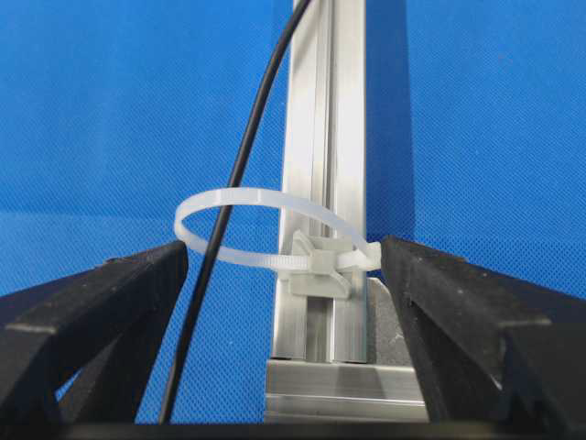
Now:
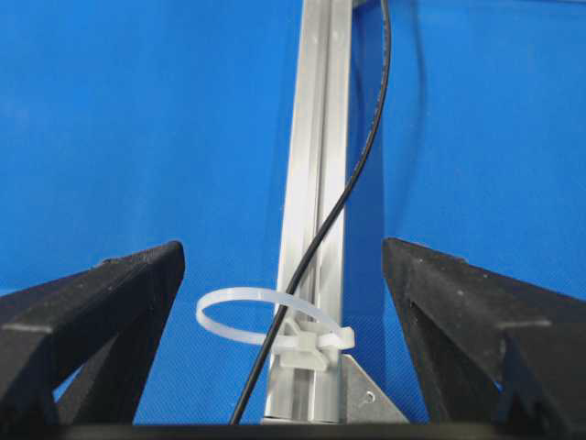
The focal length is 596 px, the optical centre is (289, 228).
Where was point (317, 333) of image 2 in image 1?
[335, 251]
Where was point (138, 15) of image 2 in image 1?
out of view
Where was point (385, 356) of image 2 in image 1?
hidden
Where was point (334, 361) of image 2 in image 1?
[358, 286]
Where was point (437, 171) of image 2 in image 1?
[475, 53]
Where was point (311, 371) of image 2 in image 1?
[329, 299]
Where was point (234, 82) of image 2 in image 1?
out of view
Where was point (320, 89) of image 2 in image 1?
out of view
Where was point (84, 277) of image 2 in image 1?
on the gripper
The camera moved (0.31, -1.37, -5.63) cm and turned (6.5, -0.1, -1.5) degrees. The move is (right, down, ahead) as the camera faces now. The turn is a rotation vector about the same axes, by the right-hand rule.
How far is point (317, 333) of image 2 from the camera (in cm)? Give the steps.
Same point in image 1: (335, 251)
Lens distortion: small
With the camera's turn undone = (335, 251) rotated by (-6.5, 0.1, 1.5) degrees = (335, 321)
Shift in x = 335 - 317 = 18 px
Pixels from centre = 335 - 289 = 46 px
Depth = (focal length · move right - pixels from centre · move ahead) / shift = (596 · 0.31 - 46 · (-5.63)) / 18 = (184.76 - (-258.98)) / 18 = 443.74 / 18 = 24.7 cm
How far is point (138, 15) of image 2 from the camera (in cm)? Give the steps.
Same point in image 1: out of view, so can't triangulate
Depth ≈ 38.8 cm
